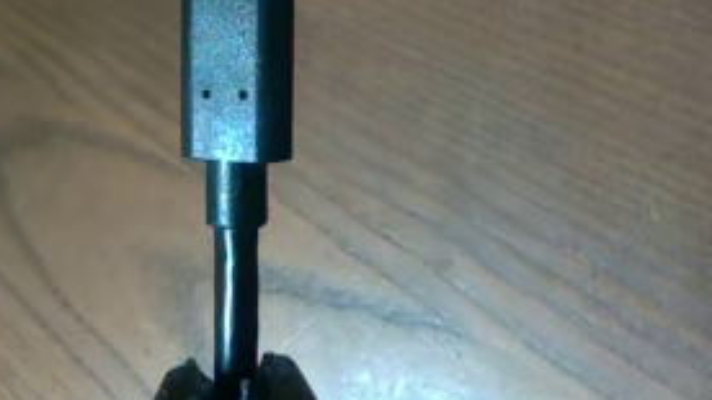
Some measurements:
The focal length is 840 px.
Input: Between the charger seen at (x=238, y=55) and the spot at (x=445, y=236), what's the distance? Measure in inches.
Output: 7.4 inches
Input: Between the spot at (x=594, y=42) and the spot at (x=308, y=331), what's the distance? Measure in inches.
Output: 5.0 inches
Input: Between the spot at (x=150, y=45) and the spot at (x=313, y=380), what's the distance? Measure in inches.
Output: 5.5 inches
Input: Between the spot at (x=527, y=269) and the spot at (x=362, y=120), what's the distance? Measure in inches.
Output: 2.8 inches
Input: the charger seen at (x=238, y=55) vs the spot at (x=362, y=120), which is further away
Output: The spot at (x=362, y=120)
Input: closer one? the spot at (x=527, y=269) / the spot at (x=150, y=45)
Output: The spot at (x=527, y=269)
